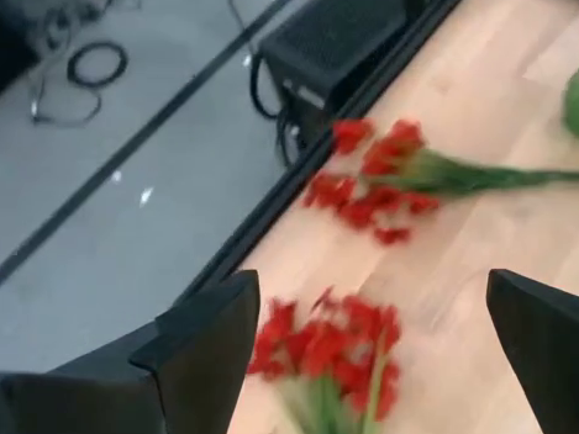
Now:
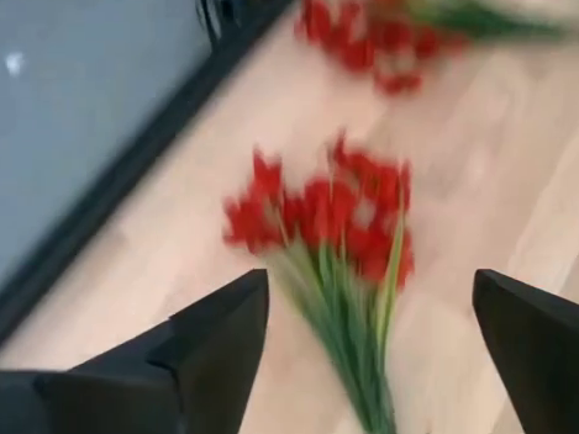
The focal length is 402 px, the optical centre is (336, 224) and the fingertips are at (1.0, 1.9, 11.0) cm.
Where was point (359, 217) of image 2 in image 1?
[347, 354]
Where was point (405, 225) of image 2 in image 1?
[390, 358]
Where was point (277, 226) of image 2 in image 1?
[285, 358]
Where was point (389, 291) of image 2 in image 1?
[370, 417]
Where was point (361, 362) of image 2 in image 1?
out of view
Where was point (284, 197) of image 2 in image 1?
[293, 335]
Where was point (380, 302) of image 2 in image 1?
[363, 430]
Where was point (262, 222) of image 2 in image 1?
[273, 355]
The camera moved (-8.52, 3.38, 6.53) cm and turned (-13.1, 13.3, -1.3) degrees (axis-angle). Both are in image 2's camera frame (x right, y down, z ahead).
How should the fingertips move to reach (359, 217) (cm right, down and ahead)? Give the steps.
In image 1: (347, 354)
Lens distortion: small
Corrected for the turn = (347, 354) rotated by (13.1, -13.3, 1.3) degrees = (252, 258)
Disparity in x = 252 − 359 = -107 px
Pixels from centre = 252 − 336 = -84 px
Depth = (focal length × move right − pixels from centre × move ahead) / disparity = (402 × (-8.52) − (-84) × 6.53) / (-107) = (-3425.04 − (-548.52)) / (-107) = -2876.52 / (-107) = 26.9 cm
Right of the camera = (x − centre x) × depth / focal length = (359 − 336) × 26.9 / 402 = 1.5 cm
Down from the camera = (y − centre y) × depth / focal length = (217 − 224) × 26.9 / 402 = -0.5 cm
Offset = (right, down, depth) − fingertips = (1.5, -0.5, 26.9) − (1.0, 1.9, 11.0) = (0.5, -2.4, 15.9) cm
Between the fingers? no
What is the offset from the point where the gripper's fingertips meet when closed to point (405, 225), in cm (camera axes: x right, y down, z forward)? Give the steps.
In image 1: (390, 358)
Lens distortion: small
Corrected for the turn = (390, 358) rotated by (13.1, -13.3, 1.3) degrees = (294, 261)
Disparity in x = 294 − 405 = -111 px
Pixels from centre = 294 − 336 = -42 px
Depth = (focal length × move right − pixels from centre × move ahead) / disparity = (402 × (-8.52) − (-42) × 6.53) / (-111) = (-3425.04 − (-274.26)) / (-111) = -3150.78 / (-111) = 28.4 cm
Right of the camera = (x − centre x) × depth / focal length = (405 − 336) × 28.4 / 402 = 4.9 cm
Down from the camera = (y − centre y) × depth / focal length = (225 − 224) × 28.4 / 402 = 0.1 cm
Offset = (right, down, depth) − fingertips = (4.9, 0.1, 28.4) − (1.0, 1.9, 11.0) = (3.9, -1.8, 17.4) cm
Between the fingers? no
